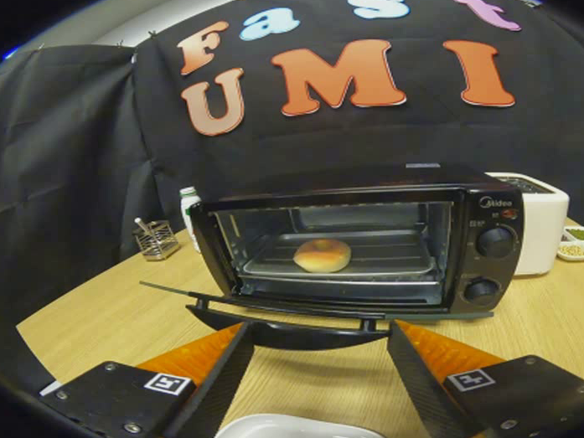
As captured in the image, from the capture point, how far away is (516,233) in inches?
7.32

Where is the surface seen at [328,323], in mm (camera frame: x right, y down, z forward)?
(42, 145, 307)

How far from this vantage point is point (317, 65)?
674 millimetres

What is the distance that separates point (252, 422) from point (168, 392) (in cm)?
17.4

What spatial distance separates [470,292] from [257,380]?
24.1 cm

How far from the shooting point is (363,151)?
2.384 feet

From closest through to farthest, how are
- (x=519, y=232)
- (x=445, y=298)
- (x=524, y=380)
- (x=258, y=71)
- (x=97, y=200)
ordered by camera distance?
(x=524, y=380), (x=519, y=232), (x=445, y=298), (x=258, y=71), (x=97, y=200)

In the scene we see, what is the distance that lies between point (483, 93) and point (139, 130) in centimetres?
128.7

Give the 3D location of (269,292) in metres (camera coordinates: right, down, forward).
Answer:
(-0.031, 0.111, 0.350)

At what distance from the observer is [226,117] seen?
33.83 inches

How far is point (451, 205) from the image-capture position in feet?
0.71

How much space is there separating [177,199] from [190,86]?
527 mm

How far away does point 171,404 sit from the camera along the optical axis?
6.0 cm

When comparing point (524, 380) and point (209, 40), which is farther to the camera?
point (209, 40)

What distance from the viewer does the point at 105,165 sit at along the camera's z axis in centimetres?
92.8

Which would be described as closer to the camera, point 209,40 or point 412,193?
point 412,193

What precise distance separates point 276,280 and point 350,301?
97 millimetres

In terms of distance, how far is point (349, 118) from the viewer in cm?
70.6

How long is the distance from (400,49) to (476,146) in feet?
1.22

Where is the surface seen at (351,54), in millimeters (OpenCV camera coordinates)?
(149, -532, 623)

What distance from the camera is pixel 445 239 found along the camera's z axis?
0.23 metres

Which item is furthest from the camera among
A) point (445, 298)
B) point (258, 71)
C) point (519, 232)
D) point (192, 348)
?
point (258, 71)
